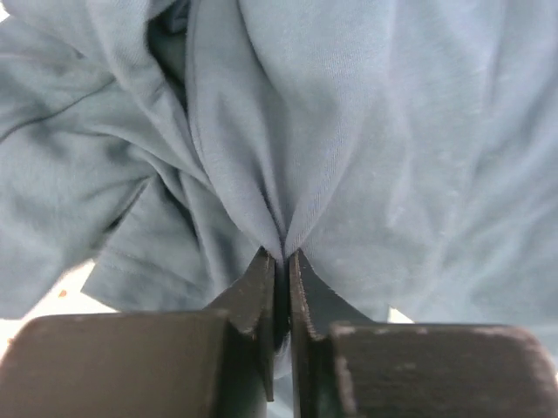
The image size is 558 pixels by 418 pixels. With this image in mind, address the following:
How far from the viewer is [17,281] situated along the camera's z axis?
0.175 meters

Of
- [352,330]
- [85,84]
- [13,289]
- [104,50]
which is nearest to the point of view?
[352,330]

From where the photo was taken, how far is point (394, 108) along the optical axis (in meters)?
0.158

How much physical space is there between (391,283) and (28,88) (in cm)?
20.1

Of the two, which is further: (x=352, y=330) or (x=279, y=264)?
(x=279, y=264)

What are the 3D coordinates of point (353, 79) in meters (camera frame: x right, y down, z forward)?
(0.027, -0.054, 0.136)

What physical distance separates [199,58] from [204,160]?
0.042 metres

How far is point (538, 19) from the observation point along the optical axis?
16.5 cm

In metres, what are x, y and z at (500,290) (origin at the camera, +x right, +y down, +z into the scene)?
(0.130, 0.046, 0.205)

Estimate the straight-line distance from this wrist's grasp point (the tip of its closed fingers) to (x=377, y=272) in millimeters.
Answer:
64

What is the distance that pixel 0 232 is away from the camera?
0.538 feet

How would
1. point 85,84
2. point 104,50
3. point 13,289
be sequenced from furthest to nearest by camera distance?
point 13,289, point 85,84, point 104,50

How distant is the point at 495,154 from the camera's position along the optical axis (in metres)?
0.181

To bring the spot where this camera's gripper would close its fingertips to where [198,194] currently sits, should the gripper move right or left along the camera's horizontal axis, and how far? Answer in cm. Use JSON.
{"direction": "left", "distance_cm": 4.1}

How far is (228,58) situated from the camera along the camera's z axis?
142 millimetres

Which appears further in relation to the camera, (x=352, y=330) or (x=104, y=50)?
(x=104, y=50)

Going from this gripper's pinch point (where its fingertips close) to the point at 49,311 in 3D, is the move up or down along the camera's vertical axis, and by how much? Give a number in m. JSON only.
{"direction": "down", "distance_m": 0.043}

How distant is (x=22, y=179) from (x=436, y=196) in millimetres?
201

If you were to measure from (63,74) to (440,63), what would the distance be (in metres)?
0.172

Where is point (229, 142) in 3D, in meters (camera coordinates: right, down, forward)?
(-0.023, -0.029, 0.140)

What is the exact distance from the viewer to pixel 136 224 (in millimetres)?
173

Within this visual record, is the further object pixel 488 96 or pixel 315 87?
pixel 488 96

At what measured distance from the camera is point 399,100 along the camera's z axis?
0.159m

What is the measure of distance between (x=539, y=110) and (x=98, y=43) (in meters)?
0.209

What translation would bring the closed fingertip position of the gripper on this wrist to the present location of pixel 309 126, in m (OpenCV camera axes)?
(0.011, -0.055, -0.006)

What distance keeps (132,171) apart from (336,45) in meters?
0.110

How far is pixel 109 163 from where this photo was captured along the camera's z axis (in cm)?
16.2
